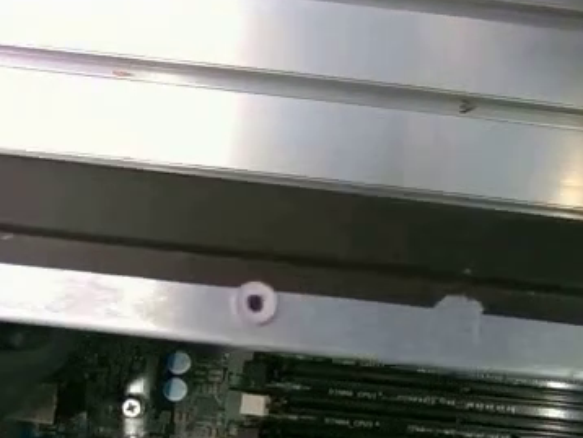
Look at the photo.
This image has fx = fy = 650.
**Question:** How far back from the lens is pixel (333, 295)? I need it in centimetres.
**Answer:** 7.3

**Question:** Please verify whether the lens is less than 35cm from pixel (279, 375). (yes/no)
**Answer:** yes

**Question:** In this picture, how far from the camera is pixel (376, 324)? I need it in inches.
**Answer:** 2.8

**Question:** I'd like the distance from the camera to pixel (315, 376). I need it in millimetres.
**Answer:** 213

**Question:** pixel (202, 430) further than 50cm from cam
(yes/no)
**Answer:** no

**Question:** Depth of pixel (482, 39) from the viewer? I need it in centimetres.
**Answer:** 26.0

